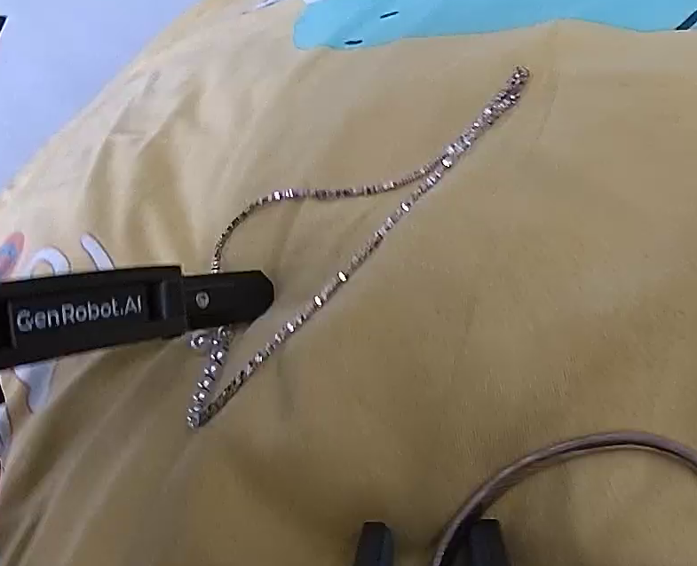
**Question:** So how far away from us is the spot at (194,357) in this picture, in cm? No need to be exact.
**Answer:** 17cm.

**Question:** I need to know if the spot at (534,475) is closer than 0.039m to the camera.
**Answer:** No.

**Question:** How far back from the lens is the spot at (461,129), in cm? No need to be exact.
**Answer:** 18cm.

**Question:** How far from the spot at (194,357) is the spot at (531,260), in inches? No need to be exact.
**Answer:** 4in.

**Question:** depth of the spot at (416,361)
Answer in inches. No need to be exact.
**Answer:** 5in.

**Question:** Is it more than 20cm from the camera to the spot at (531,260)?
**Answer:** No.

